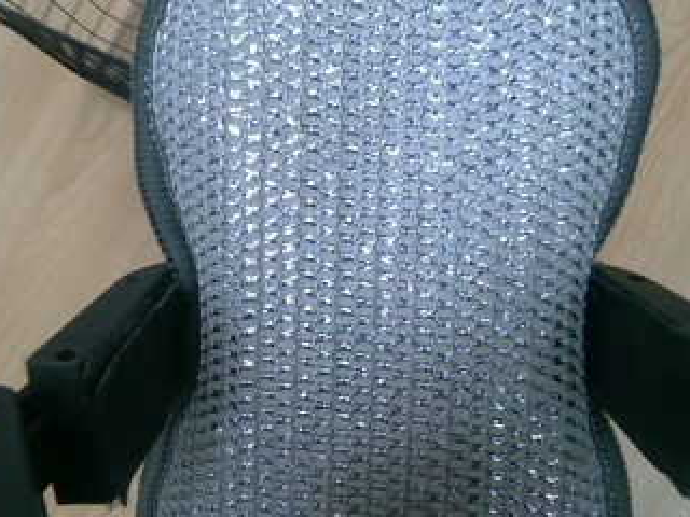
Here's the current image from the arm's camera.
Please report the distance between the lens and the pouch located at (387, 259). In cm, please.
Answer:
Estimated at 7.7 cm.
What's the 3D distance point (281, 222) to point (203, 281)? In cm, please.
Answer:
~1.7 cm
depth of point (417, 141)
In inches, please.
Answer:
Roughly 3.0 in.
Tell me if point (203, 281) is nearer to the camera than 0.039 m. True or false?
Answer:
false
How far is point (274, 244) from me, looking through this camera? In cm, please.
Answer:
Roughly 7.7 cm.
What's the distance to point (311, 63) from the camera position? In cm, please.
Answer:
Looks like 7.5 cm.
